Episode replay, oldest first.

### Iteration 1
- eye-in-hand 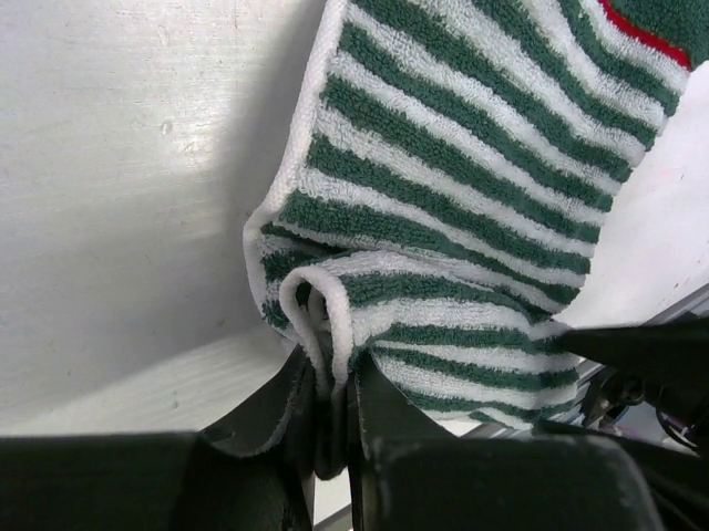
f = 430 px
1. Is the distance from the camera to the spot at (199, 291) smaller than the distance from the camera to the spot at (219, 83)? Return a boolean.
False
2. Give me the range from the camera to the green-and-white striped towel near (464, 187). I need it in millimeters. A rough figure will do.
I'd estimate 157 millimetres.
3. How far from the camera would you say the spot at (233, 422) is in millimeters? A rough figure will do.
About 79 millimetres from the camera.

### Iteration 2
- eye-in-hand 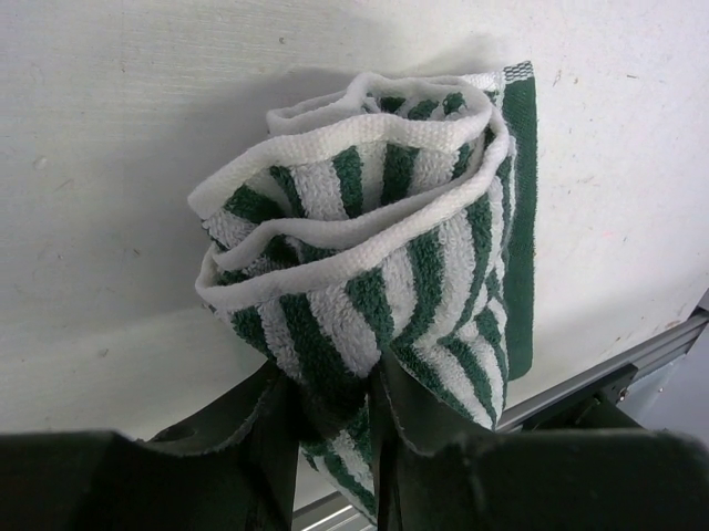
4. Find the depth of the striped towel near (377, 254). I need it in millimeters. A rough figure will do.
It's about 101 millimetres away.
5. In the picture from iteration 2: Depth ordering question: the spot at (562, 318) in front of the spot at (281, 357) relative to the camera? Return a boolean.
False

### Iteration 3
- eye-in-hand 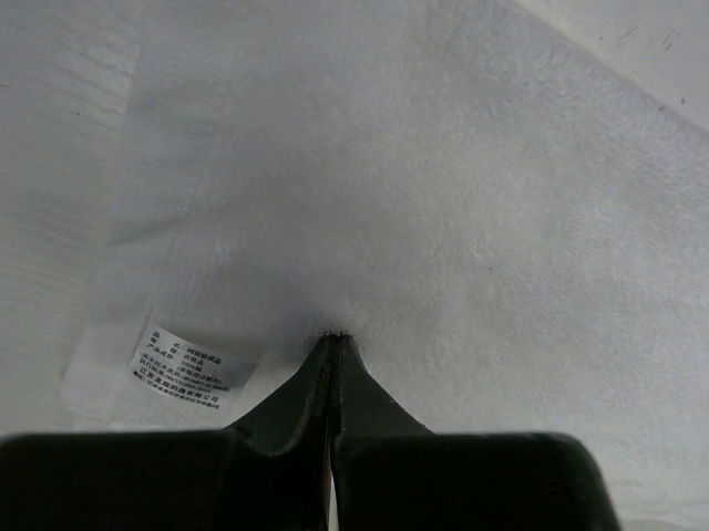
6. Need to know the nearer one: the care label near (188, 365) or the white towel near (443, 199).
The white towel is closer to the camera.
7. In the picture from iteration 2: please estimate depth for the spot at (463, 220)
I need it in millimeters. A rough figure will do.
Close to 112 millimetres.
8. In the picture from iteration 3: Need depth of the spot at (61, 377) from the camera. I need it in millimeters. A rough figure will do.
About 142 millimetres from the camera.
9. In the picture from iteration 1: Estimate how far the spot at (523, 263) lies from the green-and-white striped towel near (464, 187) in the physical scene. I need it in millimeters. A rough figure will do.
Best guess: 59 millimetres.
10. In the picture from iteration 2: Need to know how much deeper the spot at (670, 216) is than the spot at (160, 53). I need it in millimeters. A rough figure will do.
by 241 millimetres
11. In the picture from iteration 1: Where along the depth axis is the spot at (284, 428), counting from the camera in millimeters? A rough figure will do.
The depth is 82 millimetres.
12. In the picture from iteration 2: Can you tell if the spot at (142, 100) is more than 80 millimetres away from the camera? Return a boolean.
True
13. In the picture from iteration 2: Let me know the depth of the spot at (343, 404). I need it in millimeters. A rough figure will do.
Its depth is about 119 millimetres.
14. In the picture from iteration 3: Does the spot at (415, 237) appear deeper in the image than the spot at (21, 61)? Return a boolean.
True
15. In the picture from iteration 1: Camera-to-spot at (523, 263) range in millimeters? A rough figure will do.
Looks like 195 millimetres.
